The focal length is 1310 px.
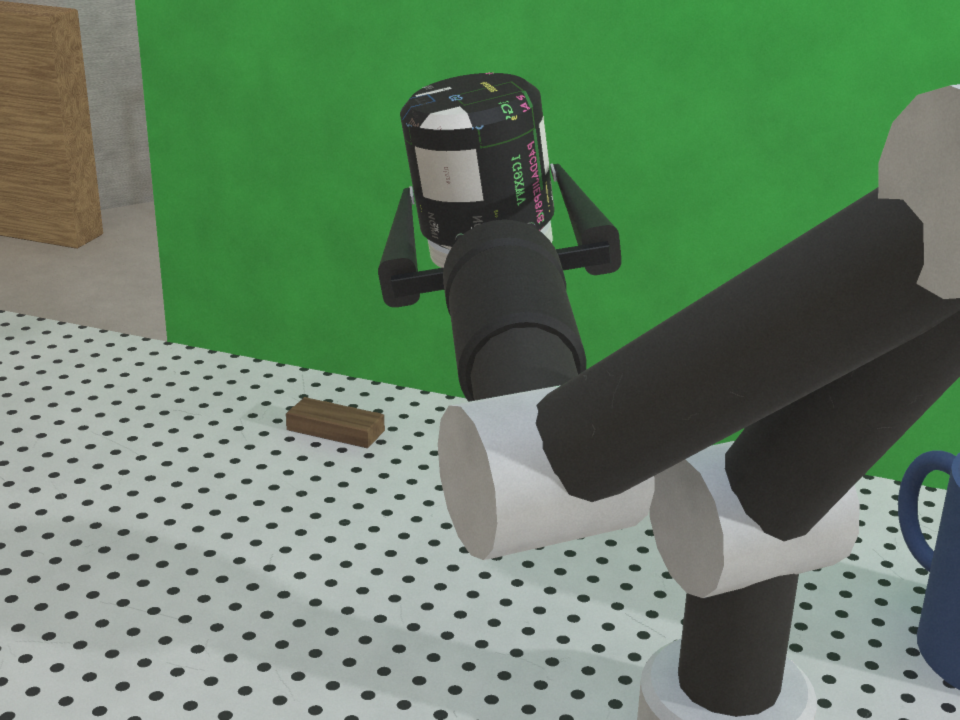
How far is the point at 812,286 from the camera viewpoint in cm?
38.7

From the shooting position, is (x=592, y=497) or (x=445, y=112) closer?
(x=592, y=497)

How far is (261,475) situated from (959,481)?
0.394 meters

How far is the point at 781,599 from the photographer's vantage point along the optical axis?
1.730 feet

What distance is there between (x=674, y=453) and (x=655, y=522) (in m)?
0.108

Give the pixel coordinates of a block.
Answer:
(335,422)

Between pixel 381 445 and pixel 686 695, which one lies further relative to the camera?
pixel 381 445

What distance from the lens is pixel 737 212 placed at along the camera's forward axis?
1.021 m

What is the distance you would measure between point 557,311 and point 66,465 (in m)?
0.377

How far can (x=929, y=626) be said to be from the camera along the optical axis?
0.633m

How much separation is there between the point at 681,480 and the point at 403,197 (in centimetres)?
27.9

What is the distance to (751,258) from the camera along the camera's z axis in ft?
3.387

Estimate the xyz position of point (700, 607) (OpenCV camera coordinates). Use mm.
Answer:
(90, 102, 537)

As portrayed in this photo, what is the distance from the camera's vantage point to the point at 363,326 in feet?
3.895

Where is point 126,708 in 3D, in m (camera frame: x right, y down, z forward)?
(-0.161, 0.159, 0.597)

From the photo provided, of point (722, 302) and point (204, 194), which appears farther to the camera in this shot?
point (204, 194)

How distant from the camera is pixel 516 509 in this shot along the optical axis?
456mm

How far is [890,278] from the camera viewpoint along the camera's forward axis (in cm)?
37.3
